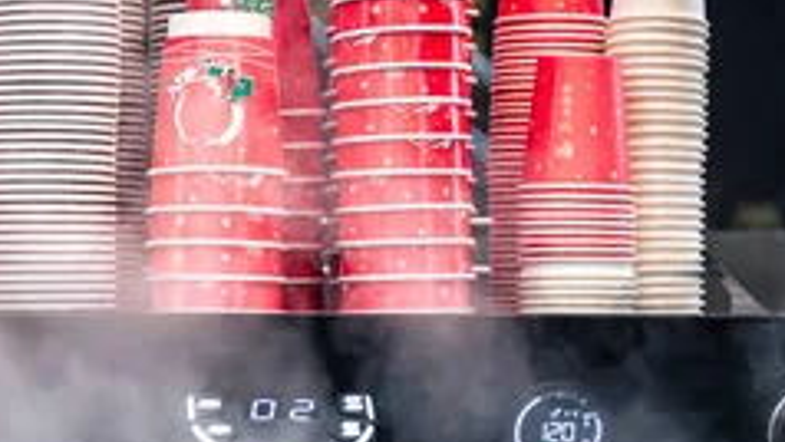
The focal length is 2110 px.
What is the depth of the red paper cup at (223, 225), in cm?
102.9
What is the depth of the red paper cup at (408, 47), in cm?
104.3
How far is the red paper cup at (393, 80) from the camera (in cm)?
104.1
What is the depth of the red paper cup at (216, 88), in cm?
102.8
